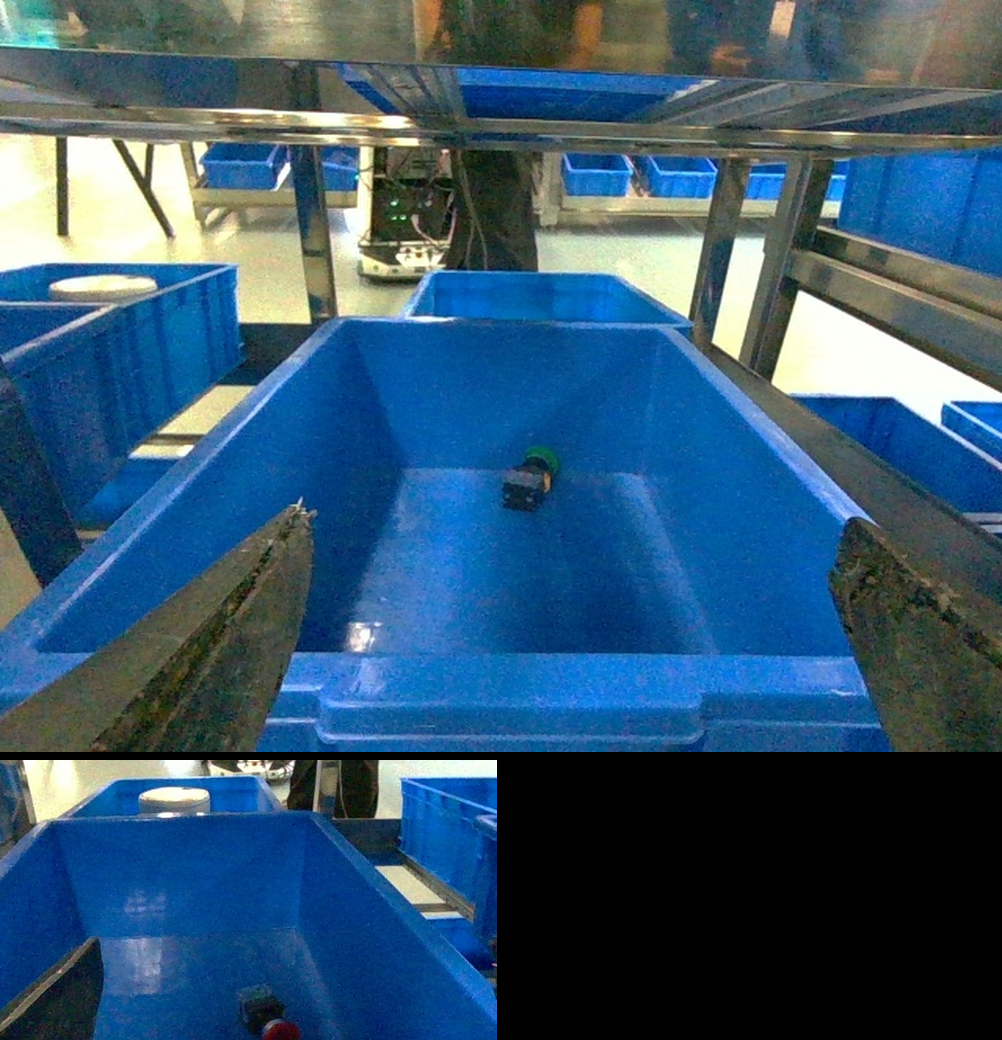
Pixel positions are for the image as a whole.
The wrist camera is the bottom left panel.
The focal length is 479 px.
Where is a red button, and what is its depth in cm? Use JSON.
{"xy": [276, 1039], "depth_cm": 42.9}
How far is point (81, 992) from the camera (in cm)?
9.0
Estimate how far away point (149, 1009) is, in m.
0.512
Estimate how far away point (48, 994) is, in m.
0.080
